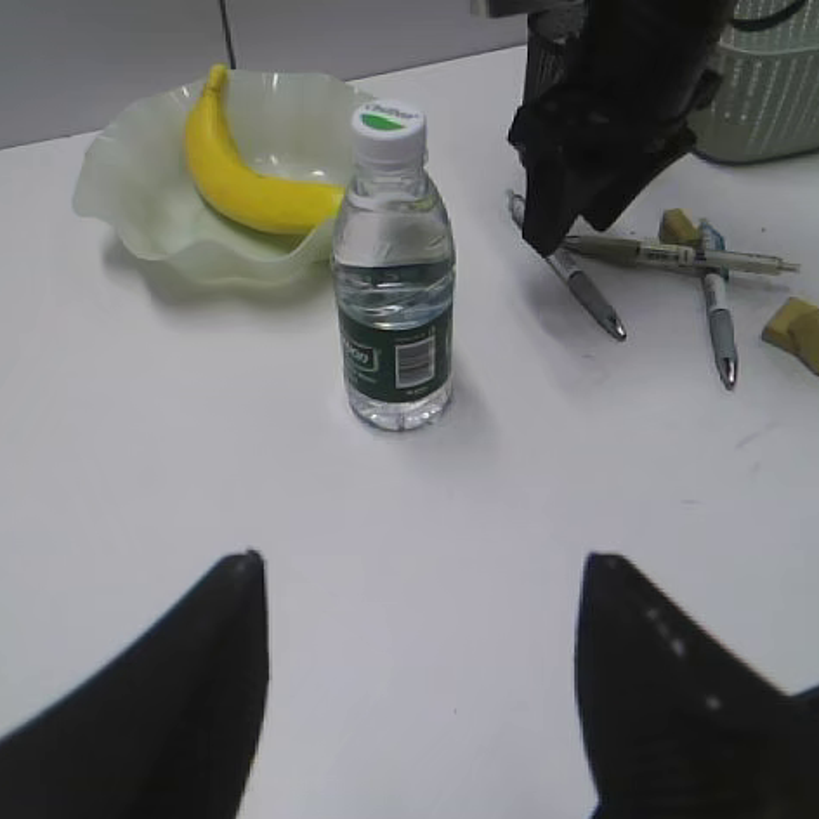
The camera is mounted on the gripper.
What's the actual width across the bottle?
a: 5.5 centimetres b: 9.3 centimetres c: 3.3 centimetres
a

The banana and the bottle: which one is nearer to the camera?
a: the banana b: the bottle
b

